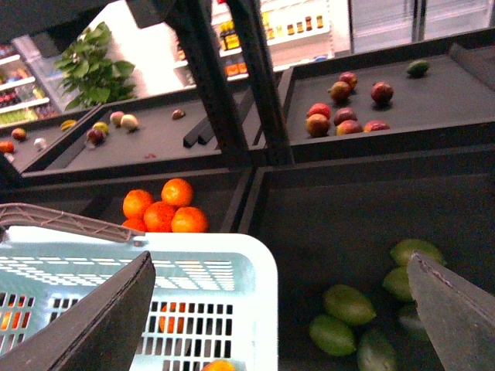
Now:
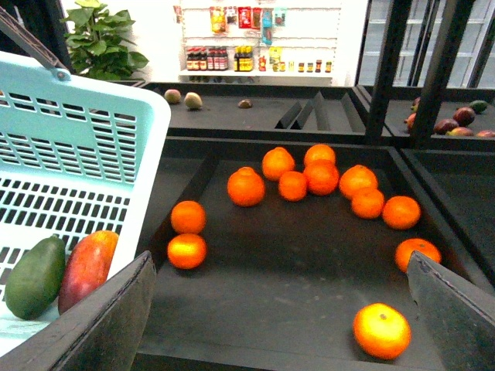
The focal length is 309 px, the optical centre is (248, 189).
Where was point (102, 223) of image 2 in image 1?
[209, 341]
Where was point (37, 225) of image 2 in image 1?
[146, 349]
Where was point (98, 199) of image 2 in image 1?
[199, 308]
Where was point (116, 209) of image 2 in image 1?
[219, 320]
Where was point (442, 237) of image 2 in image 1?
out of view
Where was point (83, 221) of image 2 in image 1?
[189, 341]
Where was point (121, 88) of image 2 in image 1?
[208, 239]
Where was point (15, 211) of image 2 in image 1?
hidden
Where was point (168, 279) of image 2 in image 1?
out of view
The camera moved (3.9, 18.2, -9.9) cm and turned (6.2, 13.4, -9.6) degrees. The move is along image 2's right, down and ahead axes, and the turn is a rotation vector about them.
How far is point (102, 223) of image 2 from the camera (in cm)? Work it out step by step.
Match in image 1: (209, 341)
Lens distortion: small
Without the rotation = (209, 341) rotated by (-6.2, -13.4, 9.6) degrees = (95, 382)
Shift in y = 382 − 223 = 159 px
Pixels from centre = 382 − 189 = 193 px
Depth = (focal length × move down − pixels from centre × move ahead) / shift = (309 × 18.2 − 193 × (-9.9)) / 159 = (5623.8 − (-1910.7)) / 159 = 7534.5 / 159 = 47.4 cm
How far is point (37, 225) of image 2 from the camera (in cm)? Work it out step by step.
Match in image 1: (146, 349)
Lens distortion: small
Without the rotation = (146, 349) rotated by (-6.2, -13.4, 9.6) degrees = (11, 389)
Shift in y = 389 − 225 = 164 px
Pixels from centre = 389 − 189 = 200 px
Depth = (focal length × move down − pixels from centre × move ahead) / shift = (309 × 18.2 − 200 × (-9.9)) / 164 = (5623.8 − (-1980)) / 164 = 7603.8 / 164 = 46.4 cm
